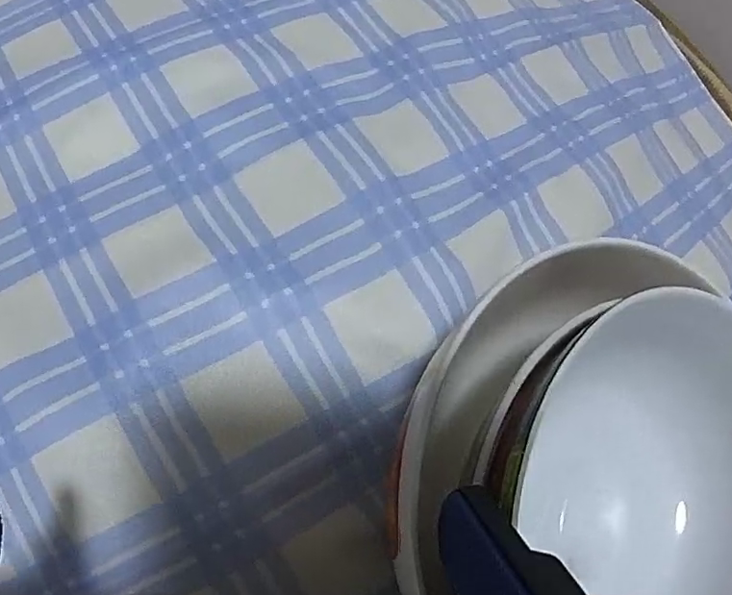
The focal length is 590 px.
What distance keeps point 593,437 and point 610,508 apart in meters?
0.02

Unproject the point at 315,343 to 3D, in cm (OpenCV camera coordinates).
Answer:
(-1.5, 1.4, 18.1)

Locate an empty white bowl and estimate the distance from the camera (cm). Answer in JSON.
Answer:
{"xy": [672, 464], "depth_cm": 14.6}

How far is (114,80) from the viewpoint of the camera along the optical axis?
20.6 cm

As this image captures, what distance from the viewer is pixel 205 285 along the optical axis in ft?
0.59

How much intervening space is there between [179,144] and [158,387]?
0.294 ft

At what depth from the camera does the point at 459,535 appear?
0.334ft

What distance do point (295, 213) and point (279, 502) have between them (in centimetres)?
9.4

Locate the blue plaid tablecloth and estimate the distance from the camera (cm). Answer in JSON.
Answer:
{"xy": [76, 205], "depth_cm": 18.3}

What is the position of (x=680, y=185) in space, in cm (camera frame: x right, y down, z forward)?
(15.7, -5.4, 25.8)

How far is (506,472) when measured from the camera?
0.12 m

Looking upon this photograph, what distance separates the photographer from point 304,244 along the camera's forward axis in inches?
7.62

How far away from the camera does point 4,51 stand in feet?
0.66

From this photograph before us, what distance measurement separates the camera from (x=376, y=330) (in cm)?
18.8

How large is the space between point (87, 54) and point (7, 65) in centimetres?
3.5

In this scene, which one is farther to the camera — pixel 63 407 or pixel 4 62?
pixel 4 62

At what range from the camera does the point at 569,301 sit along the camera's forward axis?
15.4 cm

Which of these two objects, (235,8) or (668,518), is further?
(235,8)

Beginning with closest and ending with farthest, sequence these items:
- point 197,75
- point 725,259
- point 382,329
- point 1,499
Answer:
point 1,499 < point 382,329 < point 197,75 < point 725,259
